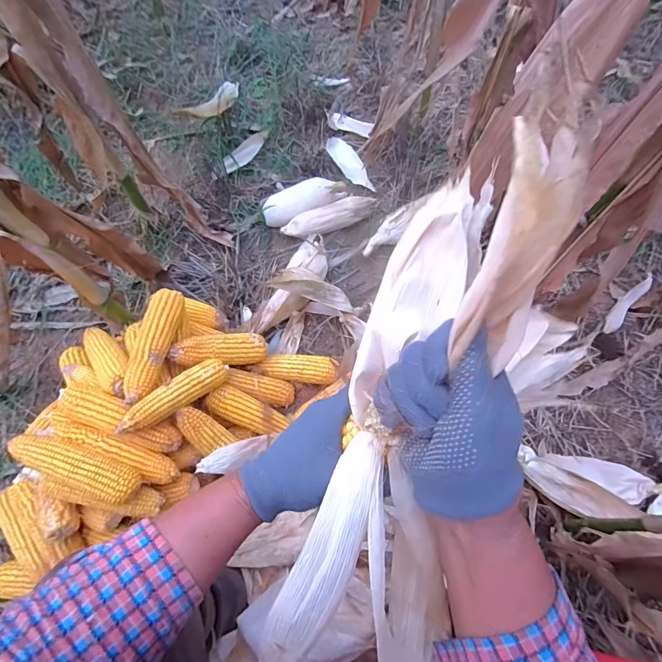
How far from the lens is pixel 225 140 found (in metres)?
1.068

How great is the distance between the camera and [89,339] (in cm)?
72.4

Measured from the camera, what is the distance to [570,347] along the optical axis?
85.6 cm

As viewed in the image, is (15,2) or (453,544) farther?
(15,2)

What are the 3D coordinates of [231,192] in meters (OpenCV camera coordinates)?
(-0.291, -0.405, 1.107)

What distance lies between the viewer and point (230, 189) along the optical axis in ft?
3.621

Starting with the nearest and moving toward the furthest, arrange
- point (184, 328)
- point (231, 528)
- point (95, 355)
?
point (231, 528)
point (95, 355)
point (184, 328)

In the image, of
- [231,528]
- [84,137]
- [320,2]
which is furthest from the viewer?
[320,2]

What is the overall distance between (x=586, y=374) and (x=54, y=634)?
37.94 inches

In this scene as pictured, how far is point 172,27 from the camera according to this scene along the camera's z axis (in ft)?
4.706

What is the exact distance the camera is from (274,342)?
884mm

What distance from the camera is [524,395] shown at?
341 millimetres

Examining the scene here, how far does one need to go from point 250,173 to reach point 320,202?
0.862 feet

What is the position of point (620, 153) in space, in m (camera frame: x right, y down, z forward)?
(0.321, -0.197, 0.419)

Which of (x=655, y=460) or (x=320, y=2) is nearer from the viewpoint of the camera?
(x=655, y=460)

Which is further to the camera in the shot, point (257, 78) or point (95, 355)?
point (257, 78)

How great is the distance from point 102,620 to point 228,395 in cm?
49.2

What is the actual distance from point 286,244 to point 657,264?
3.158 ft

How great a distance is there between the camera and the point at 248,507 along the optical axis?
290 mm

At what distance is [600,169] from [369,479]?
0.452 metres

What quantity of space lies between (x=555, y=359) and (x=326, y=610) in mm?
271

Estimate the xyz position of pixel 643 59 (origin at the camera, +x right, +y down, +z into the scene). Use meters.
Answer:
(0.308, -0.267, 0.372)

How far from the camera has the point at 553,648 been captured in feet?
0.696
